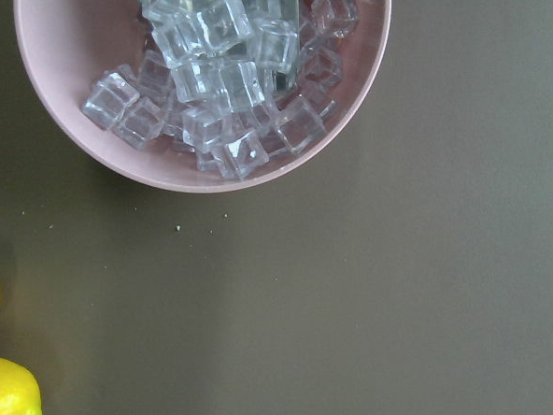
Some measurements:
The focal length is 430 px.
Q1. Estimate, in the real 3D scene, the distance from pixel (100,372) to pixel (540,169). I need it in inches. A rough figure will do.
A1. 15 inches.

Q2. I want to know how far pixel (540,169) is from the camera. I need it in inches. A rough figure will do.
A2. 13 inches.

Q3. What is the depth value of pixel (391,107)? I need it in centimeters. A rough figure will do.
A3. 32 centimeters.

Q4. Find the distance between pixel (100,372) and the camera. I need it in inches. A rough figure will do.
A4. 14 inches.

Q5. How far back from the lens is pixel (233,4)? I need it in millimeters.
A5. 228 millimeters.

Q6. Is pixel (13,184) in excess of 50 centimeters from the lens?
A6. No.

